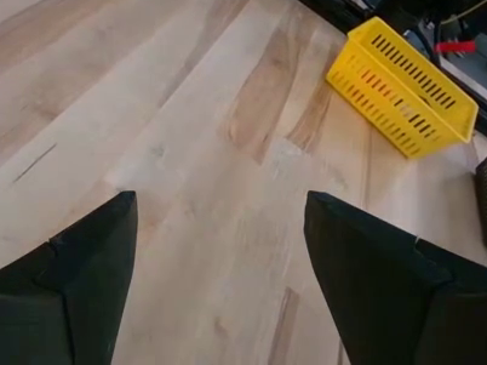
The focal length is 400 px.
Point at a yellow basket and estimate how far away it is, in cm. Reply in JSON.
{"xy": [383, 75], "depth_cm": 38.3}
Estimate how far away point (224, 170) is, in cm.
27.9
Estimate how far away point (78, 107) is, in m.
0.253
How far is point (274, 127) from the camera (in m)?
0.335
